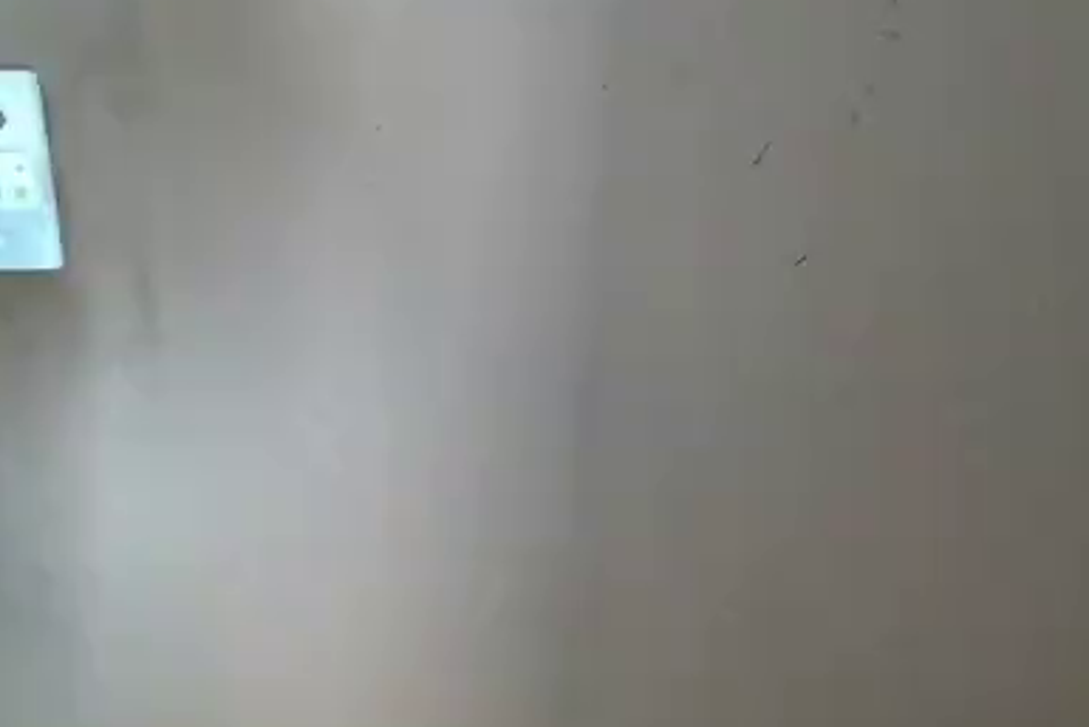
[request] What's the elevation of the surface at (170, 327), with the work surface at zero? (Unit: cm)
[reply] It's 0.0 cm up.
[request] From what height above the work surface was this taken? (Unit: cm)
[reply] The camera is at 56.3 cm.
